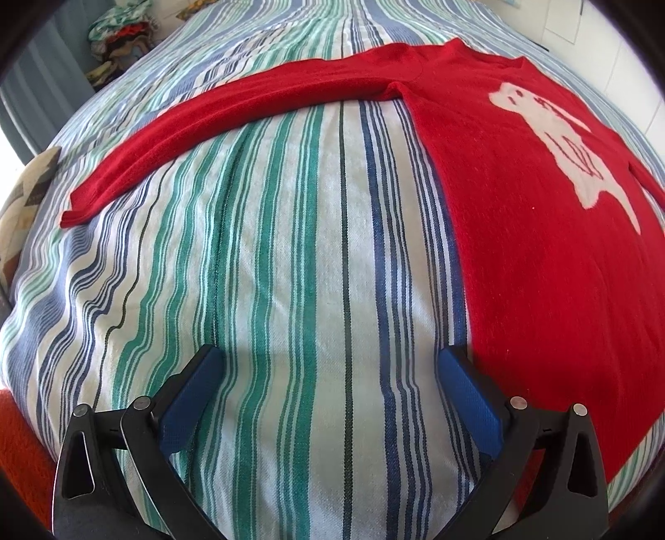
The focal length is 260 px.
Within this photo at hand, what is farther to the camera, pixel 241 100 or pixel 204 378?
pixel 241 100

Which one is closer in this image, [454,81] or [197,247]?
[197,247]

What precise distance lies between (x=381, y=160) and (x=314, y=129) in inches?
1.97

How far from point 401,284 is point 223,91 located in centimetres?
22.7

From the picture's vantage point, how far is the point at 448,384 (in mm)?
80

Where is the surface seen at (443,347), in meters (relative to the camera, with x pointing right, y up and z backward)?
(0.043, -0.028, -0.087)

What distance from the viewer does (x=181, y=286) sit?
0.342ft

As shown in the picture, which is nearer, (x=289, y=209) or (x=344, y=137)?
(x=289, y=209)

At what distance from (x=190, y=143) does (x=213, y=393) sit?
0.161 meters

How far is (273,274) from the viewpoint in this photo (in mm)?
103

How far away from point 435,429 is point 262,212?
11.7 cm

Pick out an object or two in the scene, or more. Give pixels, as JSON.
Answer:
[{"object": "patterned pillow", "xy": [29, 204]}]

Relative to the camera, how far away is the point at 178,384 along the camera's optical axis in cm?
6.9

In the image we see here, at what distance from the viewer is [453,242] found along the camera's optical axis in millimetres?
105

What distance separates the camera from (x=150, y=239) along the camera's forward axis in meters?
0.119

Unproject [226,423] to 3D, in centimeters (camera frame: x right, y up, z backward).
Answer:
(-3.6, -5.3, -7.4)

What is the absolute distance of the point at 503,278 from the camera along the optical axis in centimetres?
9.2

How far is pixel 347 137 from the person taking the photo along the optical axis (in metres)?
0.138
